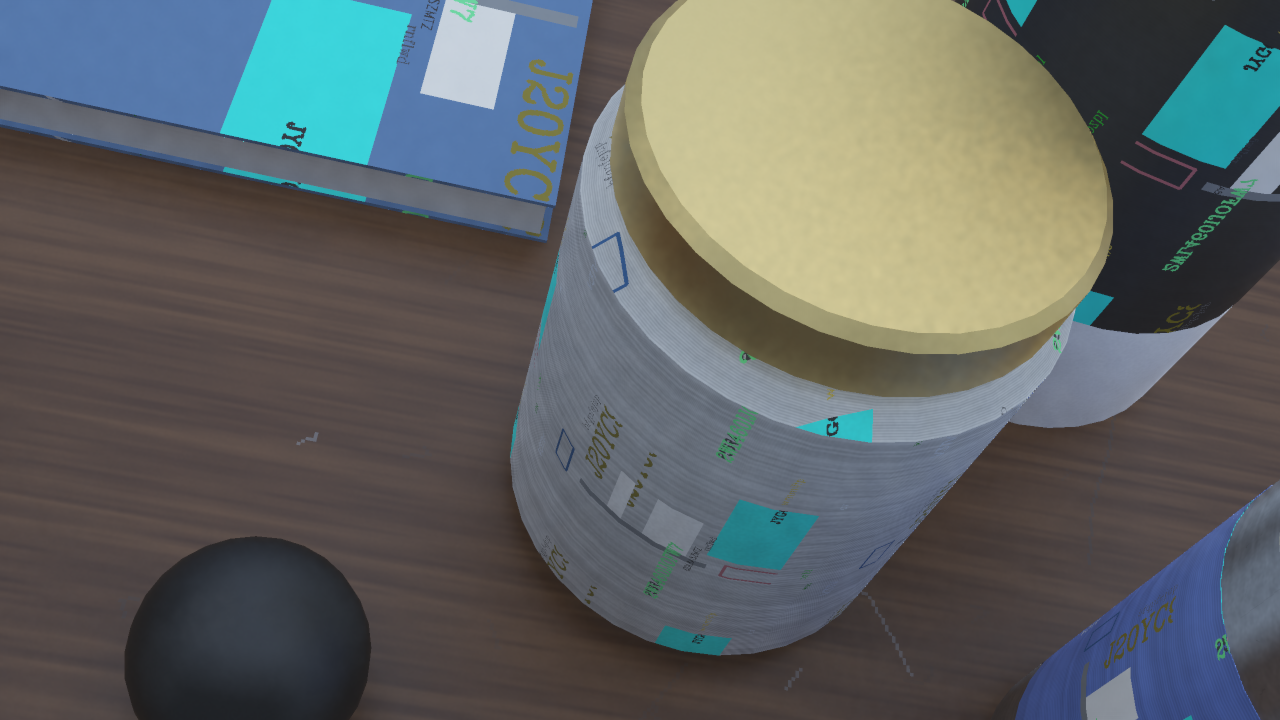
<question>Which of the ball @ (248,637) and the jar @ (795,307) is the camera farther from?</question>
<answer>The ball is more distant.</answer>
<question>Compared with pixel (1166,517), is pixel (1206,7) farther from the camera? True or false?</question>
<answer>False.</answer>
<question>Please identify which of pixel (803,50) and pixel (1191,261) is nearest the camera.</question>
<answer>It's pixel (803,50).</answer>
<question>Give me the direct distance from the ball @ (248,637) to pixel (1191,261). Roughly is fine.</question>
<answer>Around 19 cm.</answer>
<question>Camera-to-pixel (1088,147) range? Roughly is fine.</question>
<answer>I'd estimate 20 cm.</answer>
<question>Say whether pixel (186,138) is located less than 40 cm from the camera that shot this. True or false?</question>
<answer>True.</answer>
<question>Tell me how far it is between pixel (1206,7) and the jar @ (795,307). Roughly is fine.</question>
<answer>I'd say 10 cm.</answer>
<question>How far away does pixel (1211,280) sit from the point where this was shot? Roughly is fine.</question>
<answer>Close to 26 cm.</answer>
